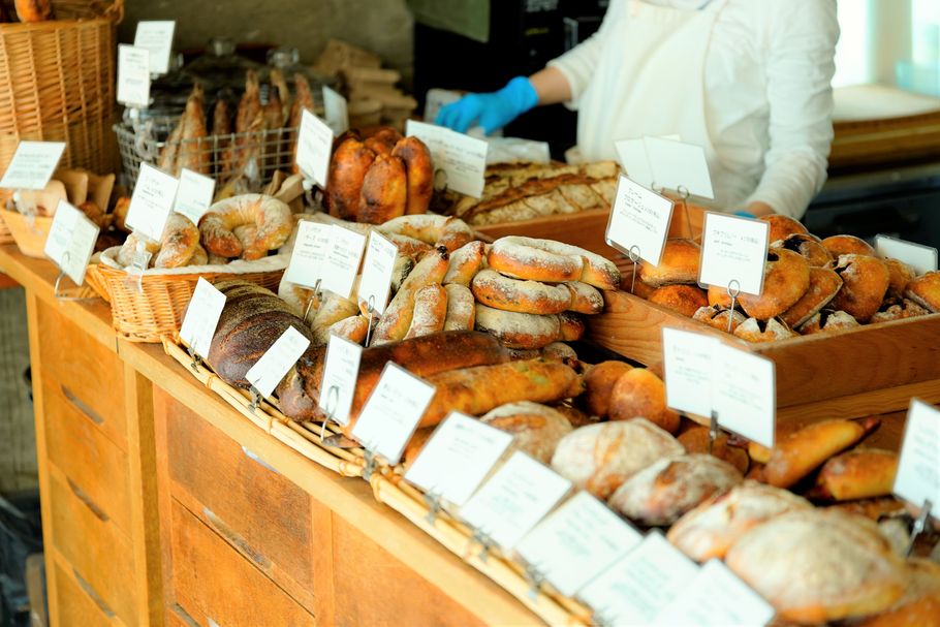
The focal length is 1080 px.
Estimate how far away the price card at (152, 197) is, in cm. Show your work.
Opposite edges: (161, 170), (141, 235)
Actual size ~ 14.1 cm
Size in the image = sqrt((161 - 141)**2 + (235 - 170)**2) = 68 px
Depth = focal length * actual size / size in the image = 1080 * 14.1 / 68 = 223.9 cm
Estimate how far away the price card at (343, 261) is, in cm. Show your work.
Opposite edges: (349, 229), (330, 292)
Actual size ~ 11.7 cm
Size in the image = sqrt((349 - 330)**2 + (292 - 229)**2) = 66 px
Depth = focal length * actual size / size in the image = 1080 * 11.7 / 66 = 191.5 cm
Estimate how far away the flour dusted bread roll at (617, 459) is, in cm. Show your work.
Opposite edges: (550, 466), (683, 449)
Actual size ~ 16.7 cm
Size in the image = sqrt((683 - 550)**2 + (466 - 449)**2) = 134 px
Depth = focal length * actual size / size in the image = 1080 * 16.7 / 134 = 134.6 cm
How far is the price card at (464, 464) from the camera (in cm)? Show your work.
Opposite edges: (479, 420), (427, 494)
Actual size ~ 11.5 cm
Size in the image = sqrt((479 - 427)**2 + (494 - 420)**2) = 90 px
Depth = focal length * actual size / size in the image = 1080 * 11.5 / 90 = 138.0 cm
